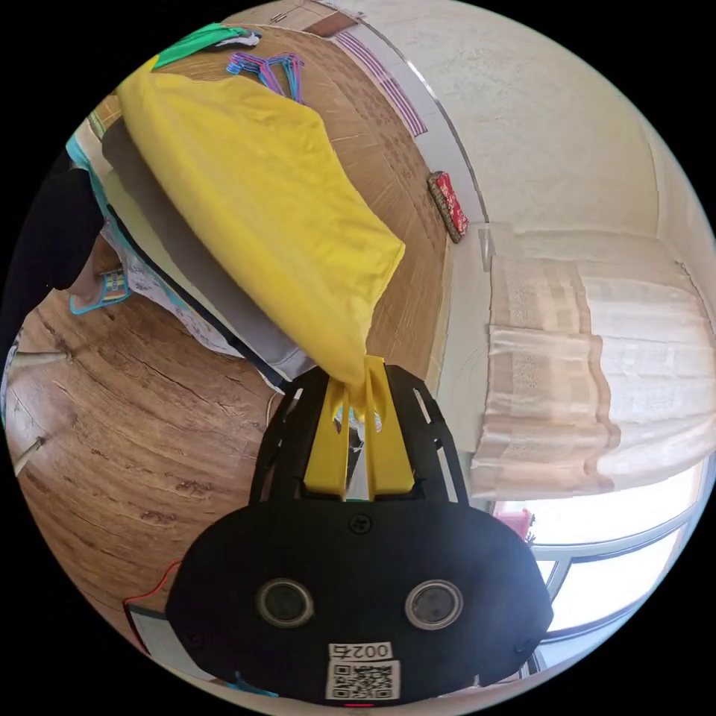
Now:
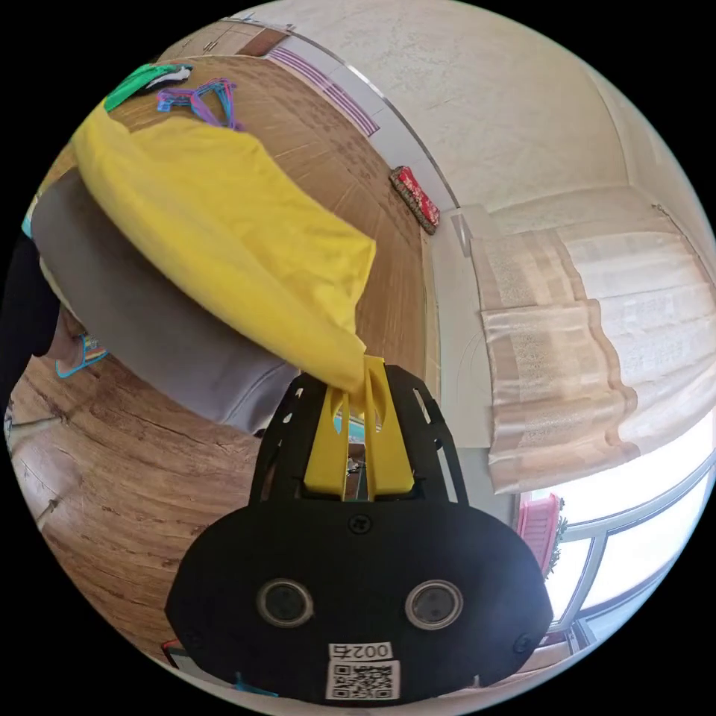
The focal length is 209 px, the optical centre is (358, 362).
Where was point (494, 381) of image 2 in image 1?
[490, 391]
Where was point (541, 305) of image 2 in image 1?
[547, 331]
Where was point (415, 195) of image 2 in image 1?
[448, 201]
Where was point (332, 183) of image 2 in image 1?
[375, 177]
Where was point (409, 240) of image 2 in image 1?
[435, 244]
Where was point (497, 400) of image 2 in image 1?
[489, 409]
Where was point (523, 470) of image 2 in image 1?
[502, 480]
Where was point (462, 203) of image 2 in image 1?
[492, 218]
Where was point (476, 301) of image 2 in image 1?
[487, 314]
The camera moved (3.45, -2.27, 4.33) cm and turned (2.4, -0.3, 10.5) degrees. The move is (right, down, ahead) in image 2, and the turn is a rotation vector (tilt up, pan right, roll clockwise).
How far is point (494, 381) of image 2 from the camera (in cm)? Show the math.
Match in image 1: (490, 391)
Lens distortion: too large to triangulate
Depth: about 77.6 cm
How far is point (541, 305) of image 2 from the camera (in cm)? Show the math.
Match in image 1: (547, 331)
Lens distortion: too large to triangulate
Depth: about 74.0 cm
